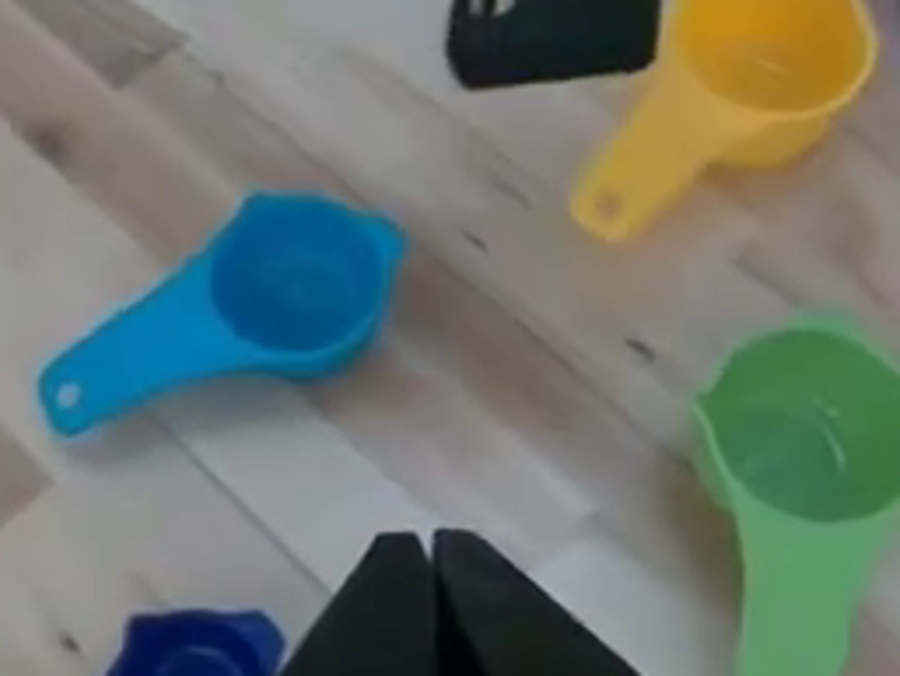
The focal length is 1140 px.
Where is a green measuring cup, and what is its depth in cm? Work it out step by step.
Position in the image: (807, 408)
Edges: (793, 323), (843, 670)
Apparent size = sqrt((843 - 793)**2 + (670 - 323)**2) = 351 px
Real size ~ 11.5 cm
Depth = focal length * real size / apparent size = 1140 * 11.5 / 351 = 37.4 cm
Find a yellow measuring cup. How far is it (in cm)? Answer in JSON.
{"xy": [761, 71], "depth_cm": 44.8}
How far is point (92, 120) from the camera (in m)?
0.48
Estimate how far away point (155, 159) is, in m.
0.47
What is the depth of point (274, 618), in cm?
39.5
